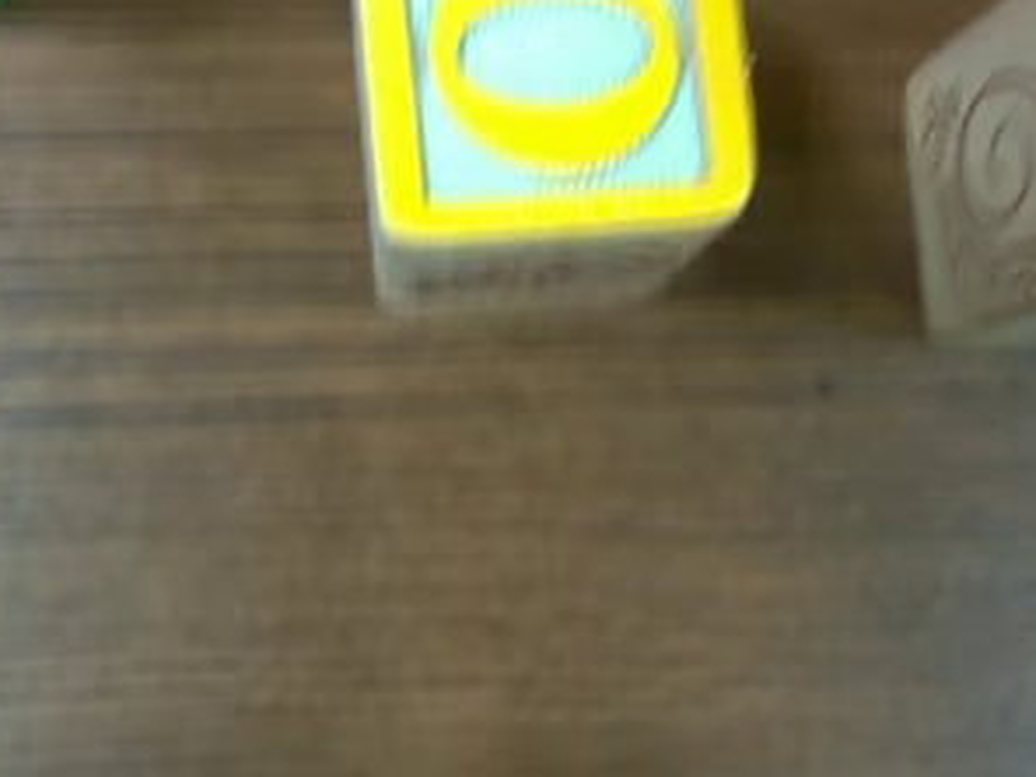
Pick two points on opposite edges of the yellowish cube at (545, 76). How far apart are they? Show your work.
Actual size: about 3.0 cm
Edge pixels: (361, 88), (748, 63)
Size in the image = sqrt((748 - 361)^2 + (88 - 63)^2) = 388 px
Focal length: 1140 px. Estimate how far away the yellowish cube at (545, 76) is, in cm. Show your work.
Depth = focal length * actual size / size in the image = 1140 * 3.0 / 388 = 8.8 cm
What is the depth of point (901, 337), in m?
0.120
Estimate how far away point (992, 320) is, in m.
0.109
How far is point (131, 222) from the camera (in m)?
0.116
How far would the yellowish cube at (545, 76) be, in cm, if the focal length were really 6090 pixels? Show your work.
Depth = focal length * actual size / size in the image = 6090 * 3.0 / 388 = 47.1 cm
